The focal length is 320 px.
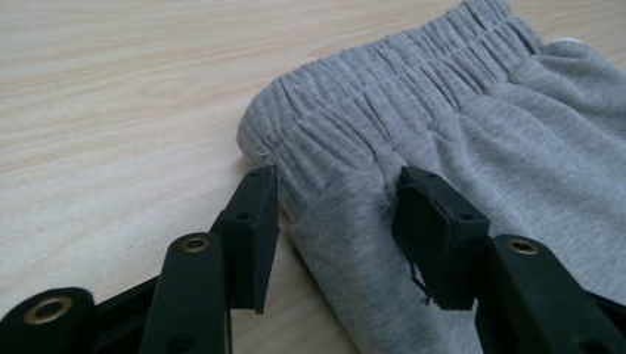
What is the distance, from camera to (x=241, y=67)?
159 millimetres

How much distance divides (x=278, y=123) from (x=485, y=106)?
0.113 metres

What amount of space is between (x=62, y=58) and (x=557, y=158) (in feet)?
0.762

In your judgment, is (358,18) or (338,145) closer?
(338,145)

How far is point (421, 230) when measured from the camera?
85 mm

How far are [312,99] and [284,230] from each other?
4.9cm

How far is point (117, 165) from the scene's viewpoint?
4.84 inches

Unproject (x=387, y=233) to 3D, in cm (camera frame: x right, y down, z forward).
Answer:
(2.3, 1.7, 9.7)

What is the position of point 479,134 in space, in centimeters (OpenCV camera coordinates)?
(7.7, -2.0, 14.7)

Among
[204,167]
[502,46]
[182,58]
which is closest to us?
[204,167]

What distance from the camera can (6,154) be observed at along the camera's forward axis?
0.380ft

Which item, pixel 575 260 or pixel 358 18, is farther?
pixel 358 18

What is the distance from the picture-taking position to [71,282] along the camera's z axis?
0.336 ft

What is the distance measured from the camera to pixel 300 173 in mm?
104

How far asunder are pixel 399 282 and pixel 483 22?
0.536 ft

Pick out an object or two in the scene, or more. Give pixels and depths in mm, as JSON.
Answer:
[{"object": "gathered elastic waistband", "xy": [384, 89], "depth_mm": 140}]

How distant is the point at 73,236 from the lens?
0.356 ft

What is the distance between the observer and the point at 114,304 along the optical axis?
0.063 metres
